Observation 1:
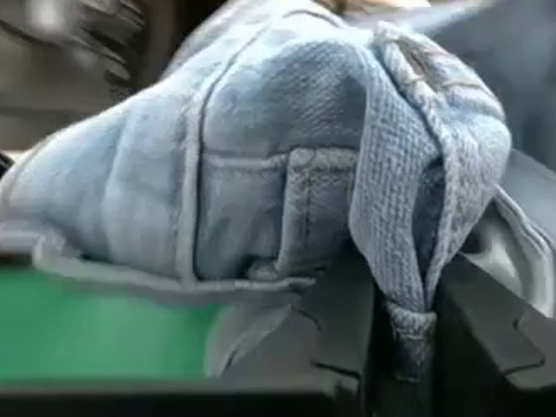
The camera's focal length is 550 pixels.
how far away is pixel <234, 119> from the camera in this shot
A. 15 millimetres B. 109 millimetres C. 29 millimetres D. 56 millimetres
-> B
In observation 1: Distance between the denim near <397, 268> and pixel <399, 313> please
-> 7 millimetres
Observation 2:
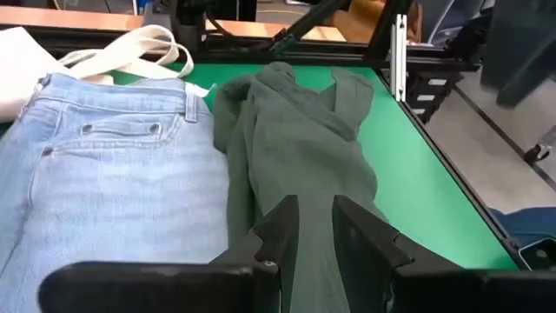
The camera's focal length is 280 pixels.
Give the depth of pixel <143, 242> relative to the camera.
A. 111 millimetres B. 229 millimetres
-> B
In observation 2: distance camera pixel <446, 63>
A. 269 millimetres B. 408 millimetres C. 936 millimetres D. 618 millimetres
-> D
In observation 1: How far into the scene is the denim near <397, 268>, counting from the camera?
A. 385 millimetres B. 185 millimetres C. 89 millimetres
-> C
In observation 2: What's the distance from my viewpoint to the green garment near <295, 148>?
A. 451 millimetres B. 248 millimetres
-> B
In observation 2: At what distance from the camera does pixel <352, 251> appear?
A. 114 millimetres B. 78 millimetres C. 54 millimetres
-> B
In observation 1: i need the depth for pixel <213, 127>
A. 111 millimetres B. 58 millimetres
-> A
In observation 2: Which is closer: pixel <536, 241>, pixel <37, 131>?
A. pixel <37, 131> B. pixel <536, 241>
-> A
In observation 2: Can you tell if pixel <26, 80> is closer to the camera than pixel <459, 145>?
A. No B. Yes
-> B
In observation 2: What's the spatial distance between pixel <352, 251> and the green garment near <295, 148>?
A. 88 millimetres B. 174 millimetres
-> B
